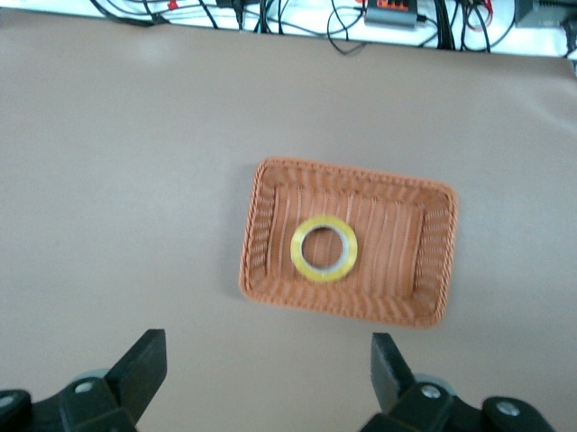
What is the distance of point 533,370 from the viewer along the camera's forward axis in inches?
24.42

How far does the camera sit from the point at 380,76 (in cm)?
64.8

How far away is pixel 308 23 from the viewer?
0.65 meters

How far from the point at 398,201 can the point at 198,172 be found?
14.60 inches

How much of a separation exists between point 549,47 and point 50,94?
0.94m

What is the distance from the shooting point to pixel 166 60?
65.6 cm

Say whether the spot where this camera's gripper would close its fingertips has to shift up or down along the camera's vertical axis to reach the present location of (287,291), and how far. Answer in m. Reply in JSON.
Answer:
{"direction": "down", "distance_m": 0.062}

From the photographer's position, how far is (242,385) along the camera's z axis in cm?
62.9

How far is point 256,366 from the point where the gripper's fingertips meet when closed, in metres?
0.51

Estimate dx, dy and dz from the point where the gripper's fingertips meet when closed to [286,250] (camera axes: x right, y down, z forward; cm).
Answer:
(0.1, -0.6, 47.4)

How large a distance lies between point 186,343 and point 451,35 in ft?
2.45

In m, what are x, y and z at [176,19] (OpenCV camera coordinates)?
(-0.218, -0.381, 0.657)

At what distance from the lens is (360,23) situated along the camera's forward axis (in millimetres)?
648

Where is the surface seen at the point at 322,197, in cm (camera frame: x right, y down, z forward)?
(5.7, -4.1, 64.1)

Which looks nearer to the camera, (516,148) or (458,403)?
(458,403)

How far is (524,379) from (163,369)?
0.70 meters

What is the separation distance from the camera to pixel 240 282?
1.912 ft

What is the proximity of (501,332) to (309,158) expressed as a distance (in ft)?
1.54

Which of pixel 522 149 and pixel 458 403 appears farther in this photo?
pixel 522 149

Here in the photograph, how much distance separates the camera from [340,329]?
631 mm

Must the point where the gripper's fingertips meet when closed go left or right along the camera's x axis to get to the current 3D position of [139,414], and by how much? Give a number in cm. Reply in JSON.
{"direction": "left", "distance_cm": 4.4}

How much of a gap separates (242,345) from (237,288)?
0.10 m

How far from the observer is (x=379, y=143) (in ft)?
2.11

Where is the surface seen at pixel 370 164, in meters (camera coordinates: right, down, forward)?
(0.144, -0.102, 0.641)
